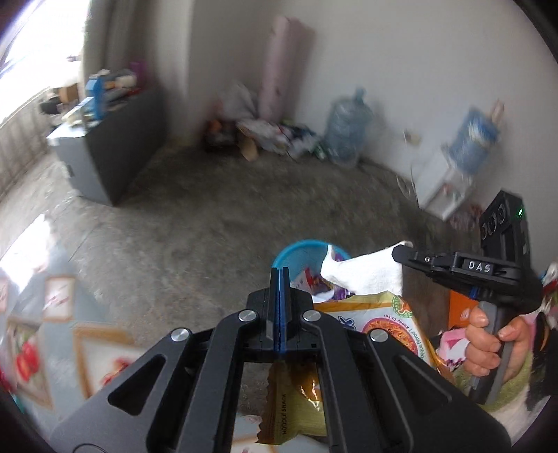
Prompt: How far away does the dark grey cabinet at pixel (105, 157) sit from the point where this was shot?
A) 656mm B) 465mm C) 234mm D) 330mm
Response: A) 656mm

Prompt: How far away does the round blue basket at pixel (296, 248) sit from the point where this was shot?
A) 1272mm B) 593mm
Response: B) 593mm

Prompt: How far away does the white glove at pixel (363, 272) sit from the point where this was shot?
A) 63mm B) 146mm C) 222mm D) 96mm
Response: C) 222mm

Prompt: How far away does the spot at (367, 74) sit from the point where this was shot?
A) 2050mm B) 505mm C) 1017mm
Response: C) 1017mm

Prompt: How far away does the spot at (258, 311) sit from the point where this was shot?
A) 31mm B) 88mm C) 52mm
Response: B) 88mm

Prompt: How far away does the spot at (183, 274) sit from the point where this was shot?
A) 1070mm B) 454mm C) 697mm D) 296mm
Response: C) 697mm

